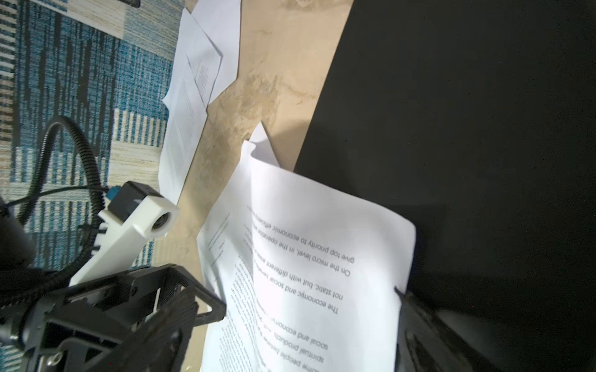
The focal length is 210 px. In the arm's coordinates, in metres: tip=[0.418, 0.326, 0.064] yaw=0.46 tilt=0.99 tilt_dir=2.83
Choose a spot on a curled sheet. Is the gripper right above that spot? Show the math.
Curled sheet: pixel (322, 225)
Going straight down, the gripper lands at: (341, 284)
Error right in the picture ≈ -0.009 m
Error up in the picture ≈ 0.031 m
Picture right, in the arm's axes = (cos(yaw), sin(yaw)) = (cos(0.46), sin(0.46)) = (0.896, 0.444)
Picture up, in the arm's axes = (-sin(yaw), cos(yaw)) = (-0.444, 0.896)
Move = error right × picture right + error up × picture up = -0.009 × (0.896, 0.444) + 0.031 × (-0.444, 0.896) = (-0.022, 0.024) m
Goal = tip + move = (0.418, 0.326) + (-0.022, 0.024) = (0.396, 0.350) m
Length of the move = √((-0.022)² + 0.024²) = 0.033 m
Lined up (within 0.02 m)? 0.033 ≥ 0.02, so no
